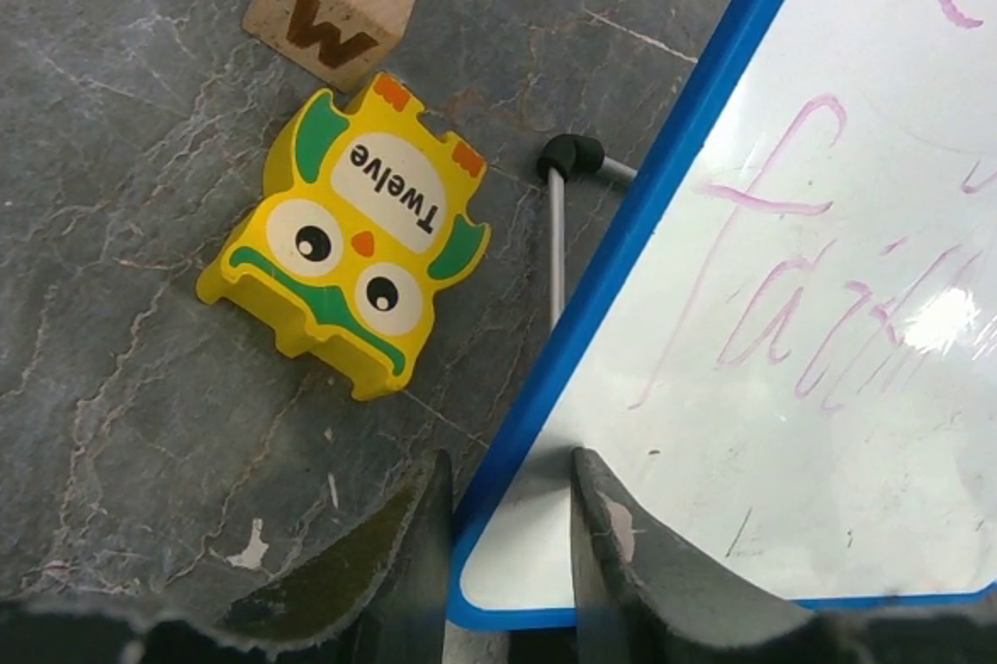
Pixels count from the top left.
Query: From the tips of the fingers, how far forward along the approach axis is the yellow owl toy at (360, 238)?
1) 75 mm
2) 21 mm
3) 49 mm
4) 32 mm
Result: 3)
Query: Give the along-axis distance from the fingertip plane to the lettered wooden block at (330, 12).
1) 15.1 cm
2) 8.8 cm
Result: 2)
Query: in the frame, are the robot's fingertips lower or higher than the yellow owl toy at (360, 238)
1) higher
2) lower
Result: 2)
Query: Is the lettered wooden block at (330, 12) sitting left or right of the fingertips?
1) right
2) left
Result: 2)
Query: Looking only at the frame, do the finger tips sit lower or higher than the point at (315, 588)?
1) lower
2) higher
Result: 2)
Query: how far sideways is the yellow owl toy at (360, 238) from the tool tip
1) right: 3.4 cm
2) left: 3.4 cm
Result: 2)
